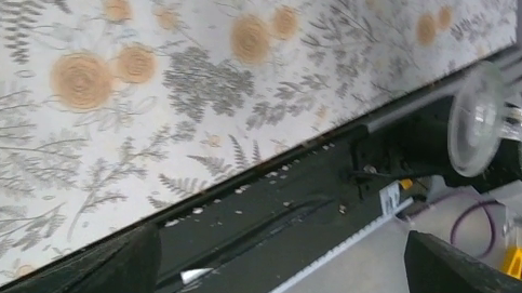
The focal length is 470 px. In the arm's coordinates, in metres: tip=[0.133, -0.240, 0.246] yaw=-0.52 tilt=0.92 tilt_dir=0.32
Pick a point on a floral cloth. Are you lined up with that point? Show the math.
Floral cloth: pixel (79, 65)
Going straight down, the gripper lands at: (63, 149)
Offset right in the picture: about 0.016 m
Offset up in the picture: about 0.056 m
Picture right, in the arm's axes = (cos(yaw), sin(yaw)) = (cos(-0.52), sin(-0.52)) = (0.868, -0.497)
Picture up, in the arm's axes = (-sin(yaw), cos(yaw)) = (0.497, 0.868)
Move = offset right * picture right + offset up * picture up = 0.016 * (0.868, -0.497) + 0.056 * (0.497, 0.868) = (0.042, 0.041) m
New position = tip + move = (0.133, -0.240) + (0.042, 0.041) = (0.175, -0.199) m
Distance to move = sqrt(0.042^2 + 0.041^2) = 0.059 m
Lined up (within 0.02 m)? 0.059 >= 0.02, so no
